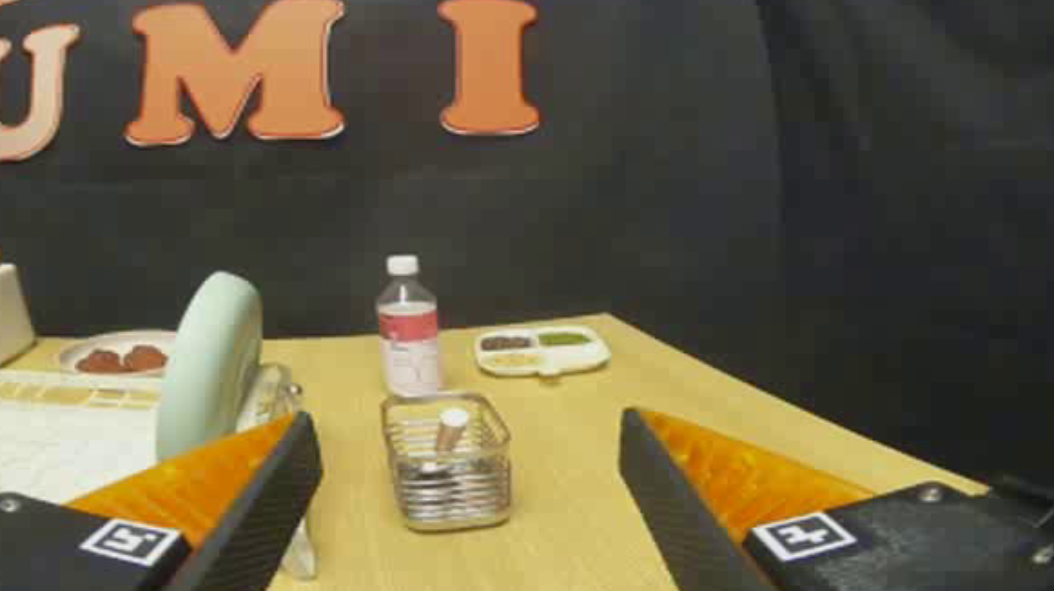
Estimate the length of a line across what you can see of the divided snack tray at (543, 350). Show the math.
Physical span ≈ 16.4 cm
Edges: (474, 351), (610, 351)
Span in the image = 610 - 474 = 136 px
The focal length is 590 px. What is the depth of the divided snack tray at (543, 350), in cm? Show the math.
Distance from the camera = focal length × physical span / span in the image = 590 × 16.4 / 136 = 71.1 cm
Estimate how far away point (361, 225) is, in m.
0.849
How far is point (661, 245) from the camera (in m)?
0.908
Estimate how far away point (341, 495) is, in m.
0.388
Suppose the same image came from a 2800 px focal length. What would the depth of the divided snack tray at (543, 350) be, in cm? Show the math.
Distance from the camera = focal length × physical span / span in the image = 2800 × 16.4 / 136 = 337.6 cm
